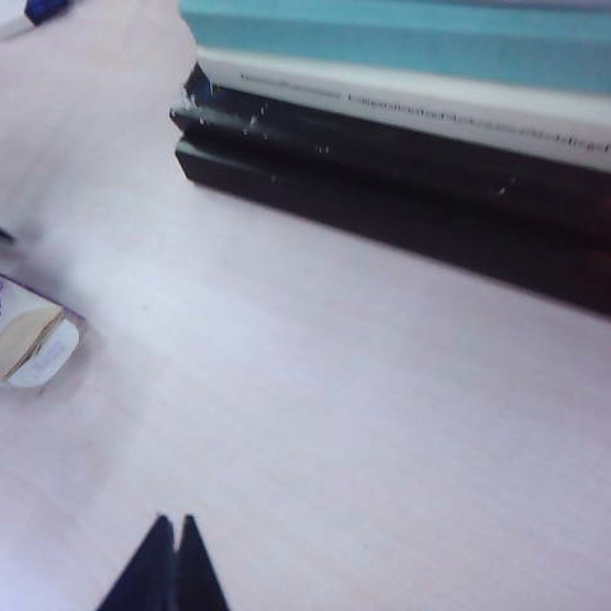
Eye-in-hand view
Q1. Please say if the beige tissue is on the left or right of the tool.
A1. left

Q2. How far away along the pointing direction is the beige tissue from the gripper fingertips? Roughly is fine.
A2. 20 centimeters

